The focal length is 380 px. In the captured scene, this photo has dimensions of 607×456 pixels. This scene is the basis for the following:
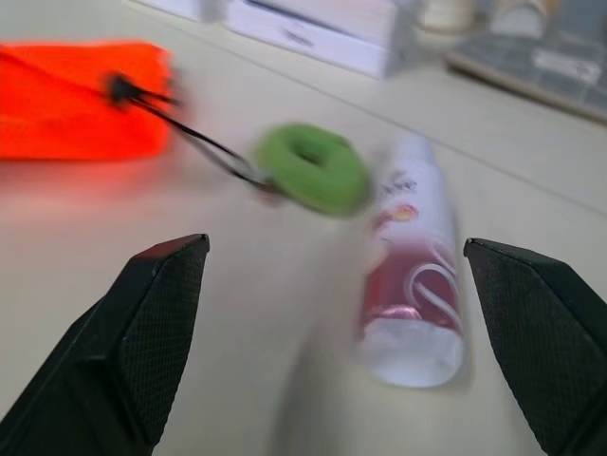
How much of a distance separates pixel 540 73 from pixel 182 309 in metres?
0.397

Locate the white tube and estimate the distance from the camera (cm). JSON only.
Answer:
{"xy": [411, 257], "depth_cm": 14.7}

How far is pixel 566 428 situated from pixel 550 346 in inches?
0.51

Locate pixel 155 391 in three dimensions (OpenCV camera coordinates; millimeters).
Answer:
(-25, 29, 66)

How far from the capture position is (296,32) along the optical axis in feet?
1.164

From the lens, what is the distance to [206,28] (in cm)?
39.1

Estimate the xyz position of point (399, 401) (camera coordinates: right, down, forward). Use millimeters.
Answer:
(37, 65, 138)

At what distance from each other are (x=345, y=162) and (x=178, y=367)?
0.156 meters

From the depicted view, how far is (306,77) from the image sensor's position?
329 millimetres

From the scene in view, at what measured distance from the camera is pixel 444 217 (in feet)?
0.559

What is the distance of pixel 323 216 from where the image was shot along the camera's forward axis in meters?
0.205

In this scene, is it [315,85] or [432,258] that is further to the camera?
[315,85]

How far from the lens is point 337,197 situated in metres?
0.202

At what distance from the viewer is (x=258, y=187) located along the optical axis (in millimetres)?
215

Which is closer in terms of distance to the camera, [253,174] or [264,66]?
[253,174]

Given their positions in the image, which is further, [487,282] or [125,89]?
[125,89]

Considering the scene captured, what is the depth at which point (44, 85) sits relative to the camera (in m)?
0.225
